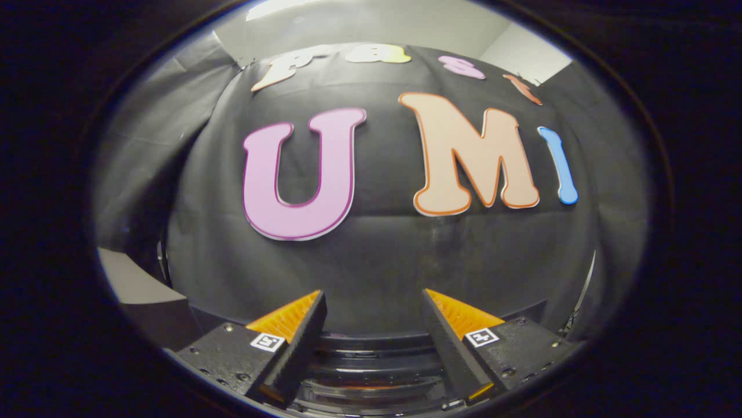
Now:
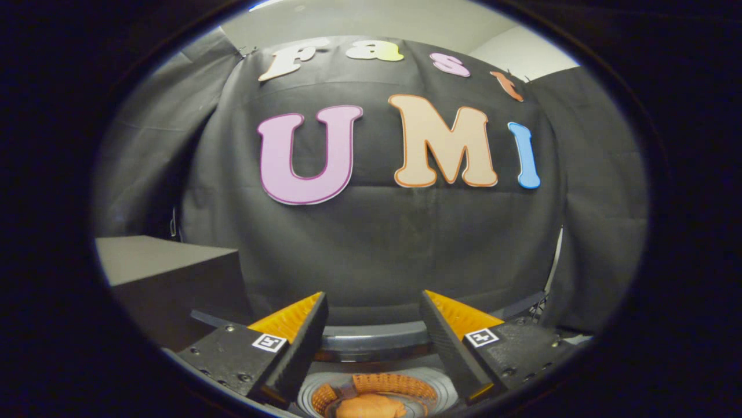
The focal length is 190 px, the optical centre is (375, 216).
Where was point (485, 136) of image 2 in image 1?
[519, 143]
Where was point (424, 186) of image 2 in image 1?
[454, 213]
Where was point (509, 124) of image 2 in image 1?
[539, 129]
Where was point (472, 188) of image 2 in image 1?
[512, 211]
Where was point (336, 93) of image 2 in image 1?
[334, 96]
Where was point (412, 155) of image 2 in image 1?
[436, 170]
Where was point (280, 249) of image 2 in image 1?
[267, 293]
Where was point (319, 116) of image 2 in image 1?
[311, 124]
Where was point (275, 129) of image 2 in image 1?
[261, 144]
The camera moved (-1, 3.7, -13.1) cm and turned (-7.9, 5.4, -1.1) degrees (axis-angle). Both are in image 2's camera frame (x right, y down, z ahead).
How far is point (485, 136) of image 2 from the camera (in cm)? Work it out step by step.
Same point in image 1: (519, 143)
Lens distortion: too large to triangulate
Depth by eye ~ 46.8 cm
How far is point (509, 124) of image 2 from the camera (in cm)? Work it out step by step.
Same point in image 1: (539, 129)
Lens distortion: too large to triangulate
Depth by eye ~ 49.3 cm
